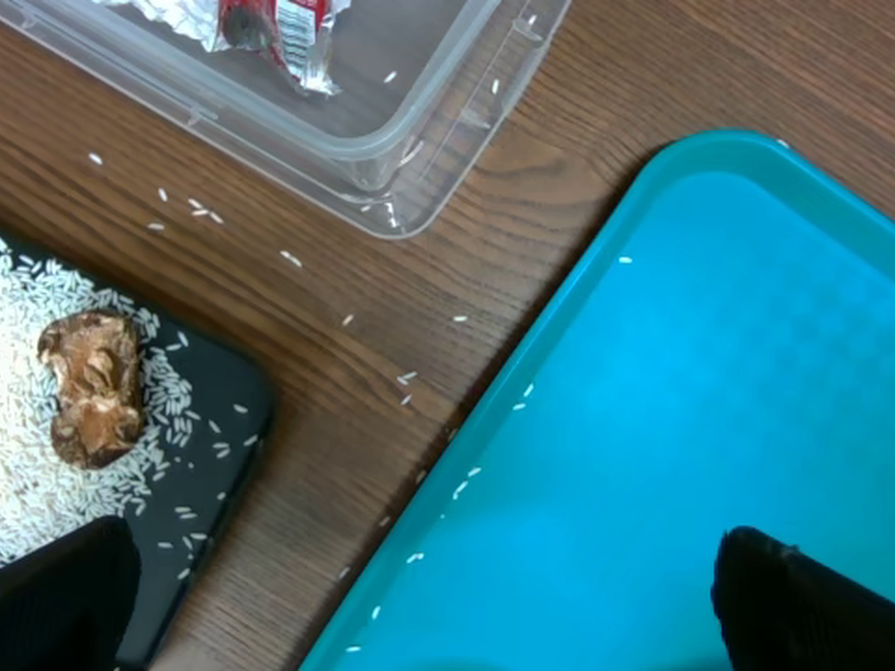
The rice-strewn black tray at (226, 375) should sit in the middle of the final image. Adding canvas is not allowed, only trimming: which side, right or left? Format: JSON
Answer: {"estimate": "right"}
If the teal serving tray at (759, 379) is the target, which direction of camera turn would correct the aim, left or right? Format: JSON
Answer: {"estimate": "right"}
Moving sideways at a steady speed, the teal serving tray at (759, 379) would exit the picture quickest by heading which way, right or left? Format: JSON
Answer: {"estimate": "right"}
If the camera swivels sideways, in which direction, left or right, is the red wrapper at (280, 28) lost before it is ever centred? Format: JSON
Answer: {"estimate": "right"}
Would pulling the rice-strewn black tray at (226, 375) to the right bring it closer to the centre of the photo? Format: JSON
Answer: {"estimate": "yes"}
